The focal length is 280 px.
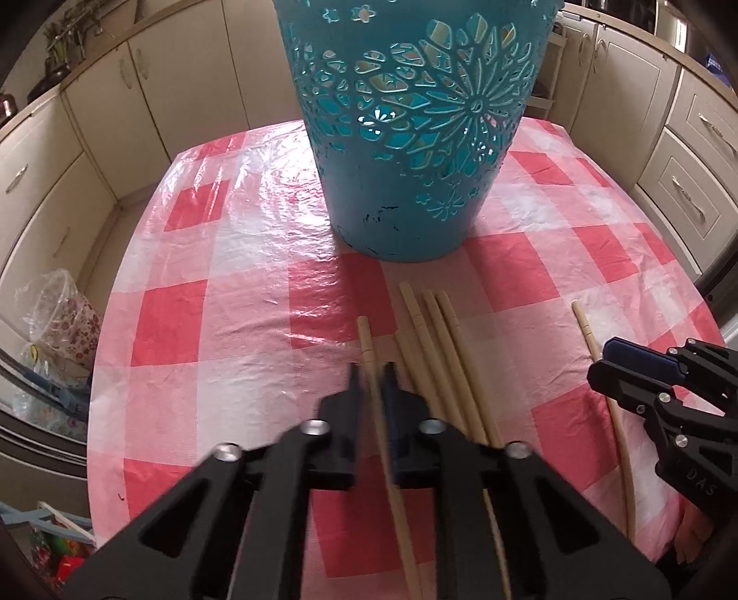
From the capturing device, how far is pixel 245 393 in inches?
4.90

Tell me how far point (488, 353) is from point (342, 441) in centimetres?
9.2

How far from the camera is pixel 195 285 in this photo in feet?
0.52

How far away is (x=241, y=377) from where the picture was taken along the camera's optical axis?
0.423ft

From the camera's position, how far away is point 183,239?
0.18m

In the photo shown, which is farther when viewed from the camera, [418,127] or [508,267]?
[508,267]

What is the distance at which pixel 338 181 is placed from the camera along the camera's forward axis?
0.428 feet

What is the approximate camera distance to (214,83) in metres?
0.66

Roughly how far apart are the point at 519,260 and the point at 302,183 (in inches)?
6.72

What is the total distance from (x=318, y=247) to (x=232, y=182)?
0.12 meters

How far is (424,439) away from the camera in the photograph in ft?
0.25

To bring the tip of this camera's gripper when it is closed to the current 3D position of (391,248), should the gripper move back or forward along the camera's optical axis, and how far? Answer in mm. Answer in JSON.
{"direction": "forward", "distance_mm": 26}

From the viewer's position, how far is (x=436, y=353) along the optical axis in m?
0.14

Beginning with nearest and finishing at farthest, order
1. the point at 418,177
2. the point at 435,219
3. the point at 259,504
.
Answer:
the point at 259,504
the point at 418,177
the point at 435,219

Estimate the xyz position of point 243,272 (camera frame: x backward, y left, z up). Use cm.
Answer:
(-16.4, 7.7, 1.7)

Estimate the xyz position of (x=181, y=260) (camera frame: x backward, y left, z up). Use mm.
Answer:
(-169, 131, 28)

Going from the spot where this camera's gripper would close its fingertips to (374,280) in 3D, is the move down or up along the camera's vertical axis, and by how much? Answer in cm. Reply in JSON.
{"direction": "up", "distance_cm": 4.6}

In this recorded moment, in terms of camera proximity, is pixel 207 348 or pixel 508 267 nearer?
pixel 207 348

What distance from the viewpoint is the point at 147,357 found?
0.13m

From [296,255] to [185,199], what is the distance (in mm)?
137

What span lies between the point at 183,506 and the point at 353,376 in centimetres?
8.1

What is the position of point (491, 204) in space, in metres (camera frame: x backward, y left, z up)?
(-0.196, -0.096, 0.073)

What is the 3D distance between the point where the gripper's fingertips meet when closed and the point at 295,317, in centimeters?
4.8

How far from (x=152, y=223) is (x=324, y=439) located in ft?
0.76

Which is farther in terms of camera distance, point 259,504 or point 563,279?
point 563,279

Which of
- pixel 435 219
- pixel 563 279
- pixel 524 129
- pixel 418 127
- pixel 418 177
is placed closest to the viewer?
pixel 418 127

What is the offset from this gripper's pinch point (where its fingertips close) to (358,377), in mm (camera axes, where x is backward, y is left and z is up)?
(18, 3, 3)
